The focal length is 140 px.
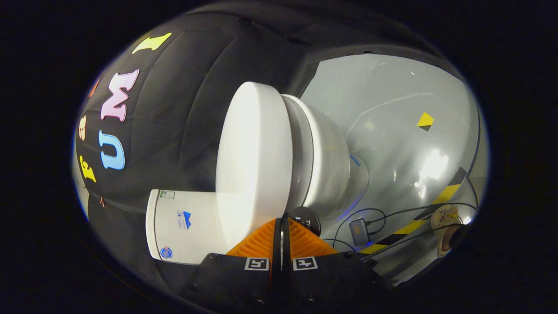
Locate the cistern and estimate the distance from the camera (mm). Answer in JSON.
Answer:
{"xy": [183, 226], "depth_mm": 308}

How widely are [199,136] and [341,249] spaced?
85.6 cm

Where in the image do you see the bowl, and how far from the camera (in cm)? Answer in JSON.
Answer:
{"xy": [325, 161], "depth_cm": 13.2}

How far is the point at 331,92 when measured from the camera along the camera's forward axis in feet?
1.690

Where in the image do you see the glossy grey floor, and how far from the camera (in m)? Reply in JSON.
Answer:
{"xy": [401, 131], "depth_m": 0.281}

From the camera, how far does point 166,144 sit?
580 mm

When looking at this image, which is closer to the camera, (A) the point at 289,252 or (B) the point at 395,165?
(A) the point at 289,252

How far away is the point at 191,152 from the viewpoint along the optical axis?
2.279 feet

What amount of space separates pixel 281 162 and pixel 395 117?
40.0cm

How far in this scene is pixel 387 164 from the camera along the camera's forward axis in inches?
12.20

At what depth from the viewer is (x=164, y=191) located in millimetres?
377

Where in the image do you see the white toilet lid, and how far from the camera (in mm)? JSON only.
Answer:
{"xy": [255, 161], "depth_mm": 107}

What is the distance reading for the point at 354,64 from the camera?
39.7 cm

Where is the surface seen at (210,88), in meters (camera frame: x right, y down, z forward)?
(-0.345, -0.406, 0.528)

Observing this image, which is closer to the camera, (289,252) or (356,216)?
(289,252)

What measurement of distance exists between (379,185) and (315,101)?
0.497 meters

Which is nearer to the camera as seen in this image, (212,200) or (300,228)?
(300,228)

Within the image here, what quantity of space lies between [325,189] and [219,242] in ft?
1.188

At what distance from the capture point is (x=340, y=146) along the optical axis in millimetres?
158

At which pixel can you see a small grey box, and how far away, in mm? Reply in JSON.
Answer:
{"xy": [358, 231], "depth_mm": 319}

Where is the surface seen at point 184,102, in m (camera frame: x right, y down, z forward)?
(-0.473, -0.332, 0.508)

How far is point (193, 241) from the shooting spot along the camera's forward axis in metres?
0.284
